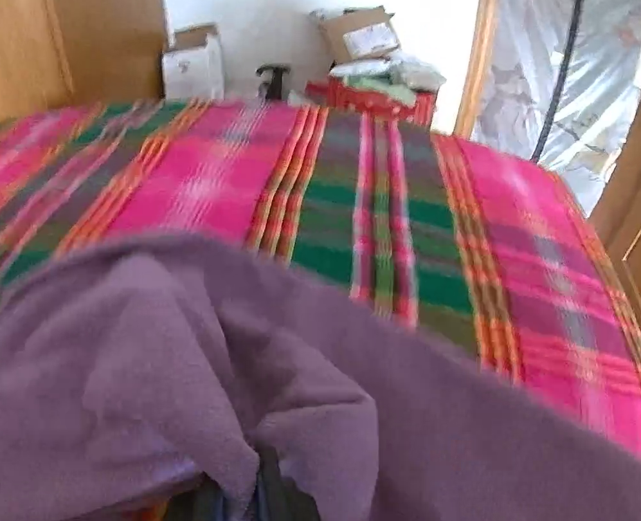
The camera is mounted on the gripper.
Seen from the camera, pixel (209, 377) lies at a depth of 4.5 inches.
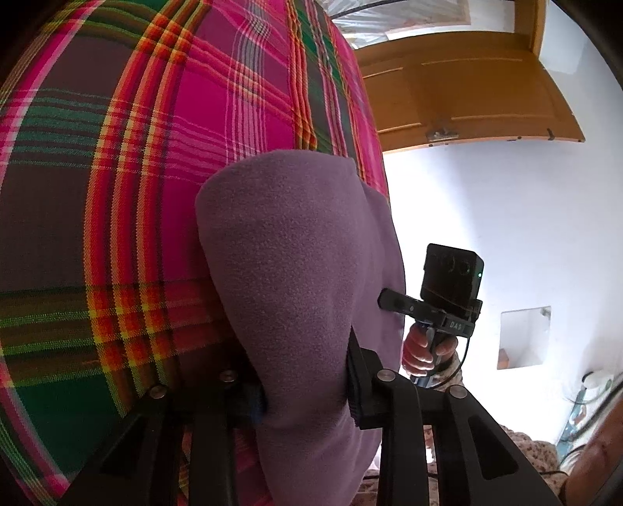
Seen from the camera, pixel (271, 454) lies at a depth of 3.2 inches.
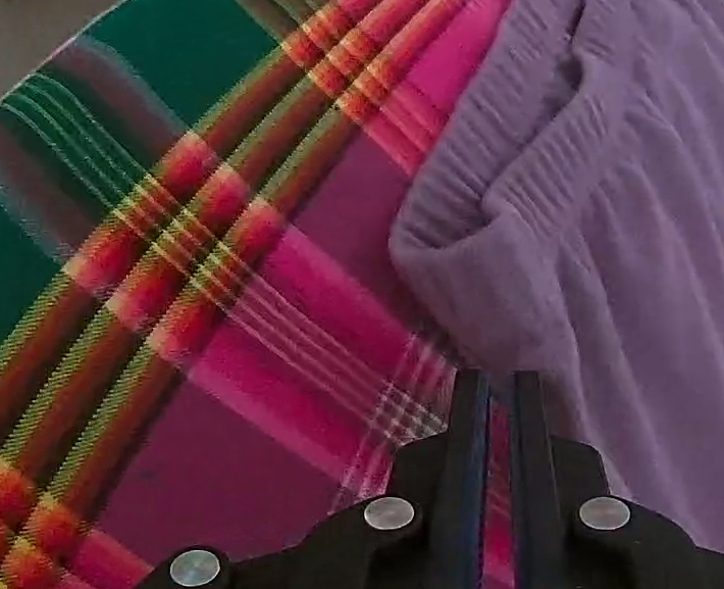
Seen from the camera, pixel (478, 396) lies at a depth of 4.4 inches.
